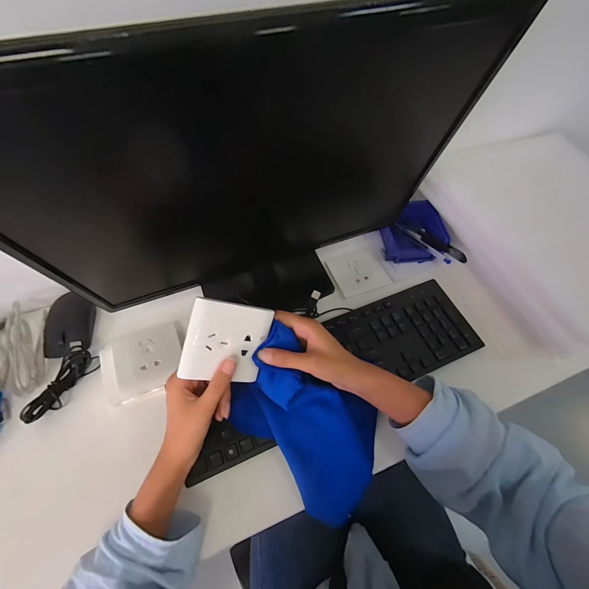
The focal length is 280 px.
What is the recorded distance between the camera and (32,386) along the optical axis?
1.281 feet

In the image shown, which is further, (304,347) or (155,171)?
(155,171)

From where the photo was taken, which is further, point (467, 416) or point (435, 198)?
point (435, 198)

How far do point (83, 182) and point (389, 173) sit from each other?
1.537 ft

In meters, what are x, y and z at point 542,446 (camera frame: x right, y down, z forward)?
(0.265, 0.162, 0.304)

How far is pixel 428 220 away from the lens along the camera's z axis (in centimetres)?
52.4

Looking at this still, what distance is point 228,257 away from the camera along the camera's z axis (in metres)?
0.486

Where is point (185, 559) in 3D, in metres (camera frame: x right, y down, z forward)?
(-0.109, 0.264, 0.284)

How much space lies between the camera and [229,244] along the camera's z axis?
485mm

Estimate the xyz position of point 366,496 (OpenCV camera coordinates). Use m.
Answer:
(0.130, 0.367, 0.517)

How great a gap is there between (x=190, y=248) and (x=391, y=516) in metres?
0.580

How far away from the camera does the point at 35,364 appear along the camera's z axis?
402mm

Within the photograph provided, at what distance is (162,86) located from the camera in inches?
15.47

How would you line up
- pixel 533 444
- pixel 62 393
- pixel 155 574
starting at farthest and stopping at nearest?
1. pixel 62 393
2. pixel 533 444
3. pixel 155 574

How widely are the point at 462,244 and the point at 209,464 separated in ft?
1.621

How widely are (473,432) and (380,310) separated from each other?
0.190 meters

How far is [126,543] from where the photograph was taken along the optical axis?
257 mm

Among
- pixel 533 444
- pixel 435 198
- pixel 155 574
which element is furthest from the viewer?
pixel 435 198

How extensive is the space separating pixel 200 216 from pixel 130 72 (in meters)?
0.197

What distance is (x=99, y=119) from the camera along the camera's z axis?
1.231 feet

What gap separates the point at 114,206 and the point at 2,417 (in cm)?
31.4

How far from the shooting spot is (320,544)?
0.456 m

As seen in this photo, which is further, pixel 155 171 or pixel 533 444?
pixel 155 171
